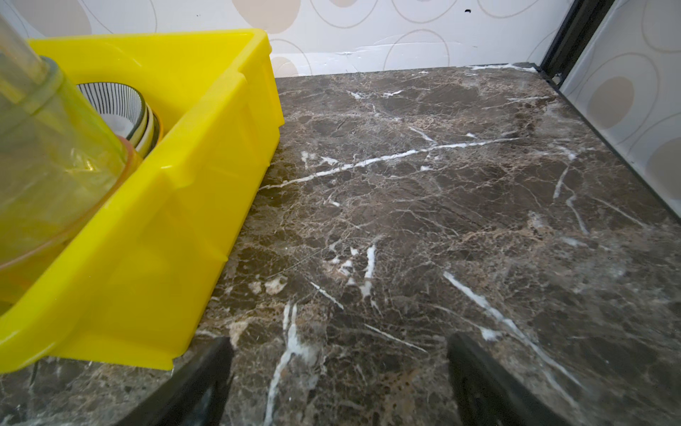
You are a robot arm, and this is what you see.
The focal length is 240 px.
* **est. distance point column 380, row 84 to point column 371, row 145 (meters):** 0.126
* **point column 371, row 145 depth estimate (meters):** 0.259
* **nearer of point column 221, row 316 and point column 585, row 159:** point column 221, row 316
* **point column 611, row 318 / point column 221, row 316 distance (meters):** 0.251
* **depth difference (point column 448, row 24 farther than point column 611, row 318) (meters):** 0.201
* **distance from camera to point column 401, row 143 (meters):** 0.257
